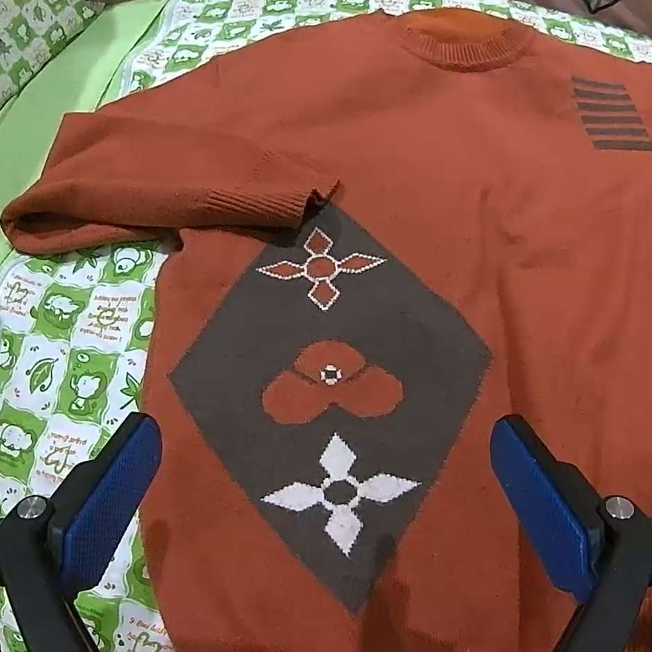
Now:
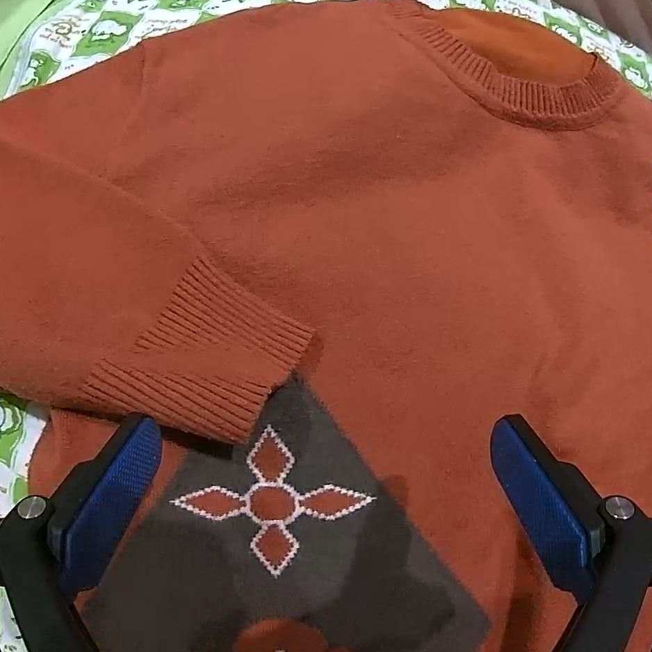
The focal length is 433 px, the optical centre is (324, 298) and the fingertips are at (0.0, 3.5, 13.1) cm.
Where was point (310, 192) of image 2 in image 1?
[328, 120]
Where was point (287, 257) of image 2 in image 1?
[318, 150]
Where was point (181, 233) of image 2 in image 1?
[256, 143]
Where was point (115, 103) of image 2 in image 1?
[203, 92]
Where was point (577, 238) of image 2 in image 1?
[509, 127]
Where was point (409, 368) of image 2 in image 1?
[400, 198]
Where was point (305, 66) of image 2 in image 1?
[318, 60]
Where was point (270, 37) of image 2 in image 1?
[293, 48]
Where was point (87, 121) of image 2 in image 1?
[186, 102]
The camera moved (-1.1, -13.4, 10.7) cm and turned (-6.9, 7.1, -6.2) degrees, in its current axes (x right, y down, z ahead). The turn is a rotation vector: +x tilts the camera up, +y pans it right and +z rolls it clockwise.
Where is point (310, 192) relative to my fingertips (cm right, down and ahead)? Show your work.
In image 1: (328, 120)
Lens distortion: too large to triangulate
Estimated depth ≈ 20.3 cm
Right of the camera = (x - centre x) · depth / focal length = (310 - 324) · 20.3 / 433 = -0.7 cm
Down from the camera = (y - centre y) · depth / focal length = (192 - 298) · 20.3 / 433 = -5.0 cm
Offset = (right, down, depth) - fingertips = (-0.7, -5.0, 20.3) - (0.0, 3.5, 13.1) = (-0.7, -8.5, 7.2) cm
Between the fingers? no
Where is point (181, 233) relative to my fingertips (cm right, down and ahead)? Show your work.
In image 1: (256, 143)
Lens distortion: too large to triangulate
Estimated depth ≈ 18.3 cm
Right of the camera ≈ -6.3 cm
Down from the camera ≈ -2.9 cm
Offset = (right, down, depth) - fingertips = (-6.3, -2.9, 18.3) - (0.0, 3.5, 13.1) = (-6.3, -6.4, 5.2) cm
Between the fingers? no
